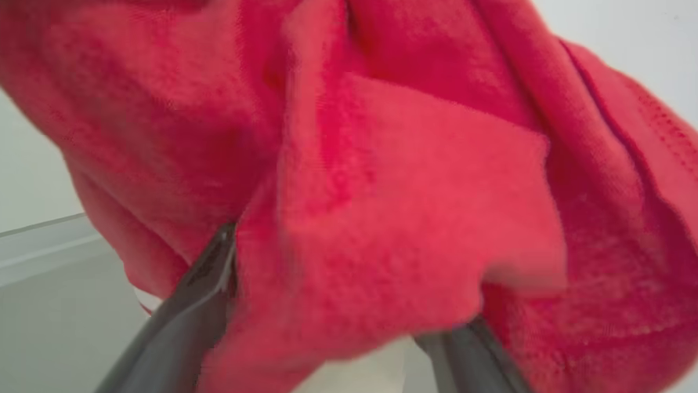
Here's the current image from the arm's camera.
<question>How much greater is the camera distance to the spot at <608, 315> than to the spot at <456, 368>?</question>
<answer>0.022 meters.</answer>
<question>In this picture, how far from the camera is the spot at <95, 156>?
A: 0.057 meters B: 0.085 meters</question>
<answer>B: 0.085 meters</answer>
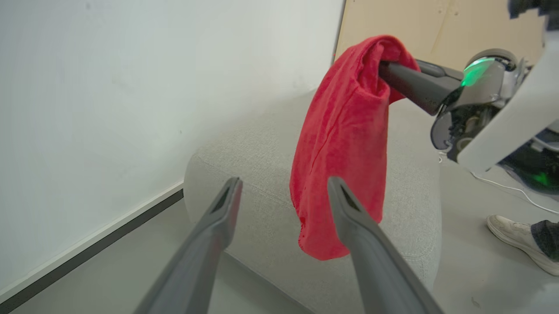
<question>In this picture, how far from the camera is the seat at <262, 162>?
A: 0.212 meters B: 0.099 meters C: 0.455 meters</question>
<answer>C: 0.455 meters</answer>
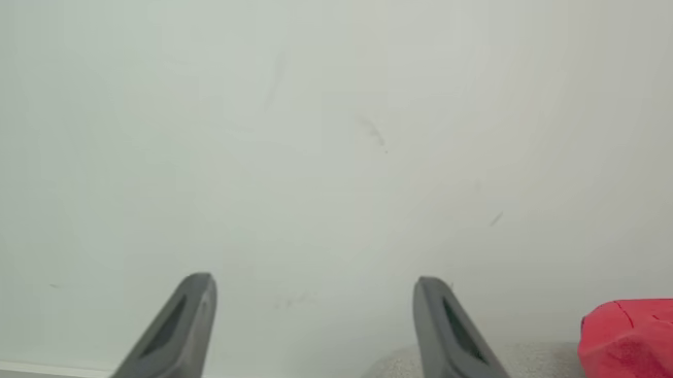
<question>In this picture, how far from the camera is the spot at <335, 175>?
A: 1.195 meters B: 0.564 meters C: 2.533 meters D: 5.366 meters</question>
<answer>B: 0.564 meters</answer>
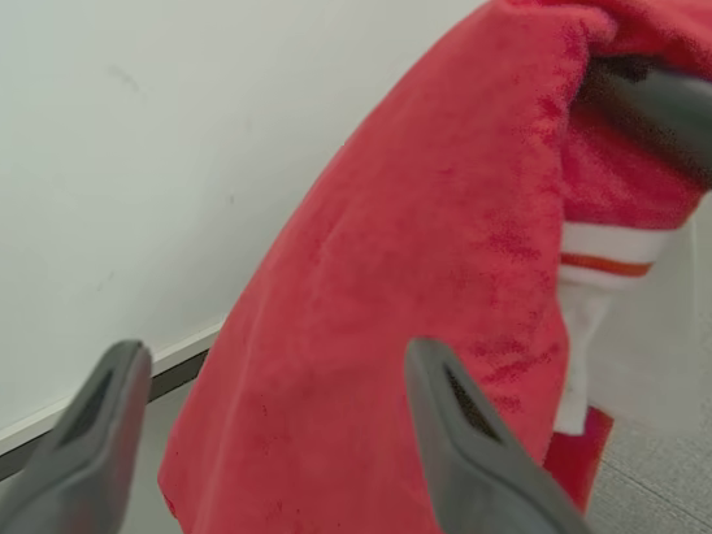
<question>In this picture, how far from the camera is the spot at <567, 251>?
A: 0.609 meters B: 0.320 meters C: 0.168 meters D: 1.159 meters</question>
<answer>C: 0.168 meters</answer>
